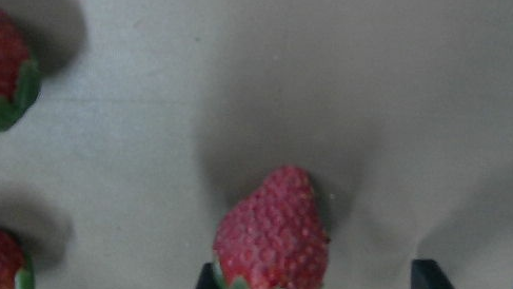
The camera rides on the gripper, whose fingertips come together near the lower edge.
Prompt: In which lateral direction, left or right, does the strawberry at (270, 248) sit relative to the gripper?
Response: Left

